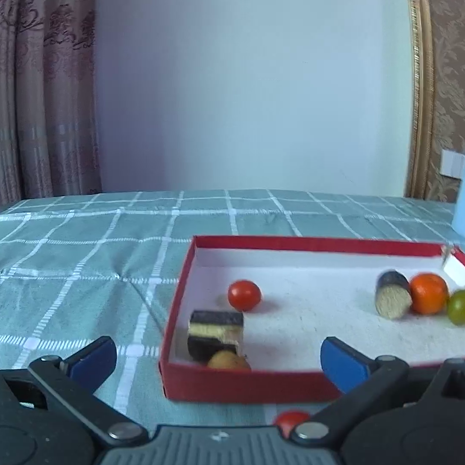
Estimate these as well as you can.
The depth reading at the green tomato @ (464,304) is 22.5 centimeters.
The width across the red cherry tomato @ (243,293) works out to 2.8 centimeters.
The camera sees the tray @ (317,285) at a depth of 30.3 centimeters.
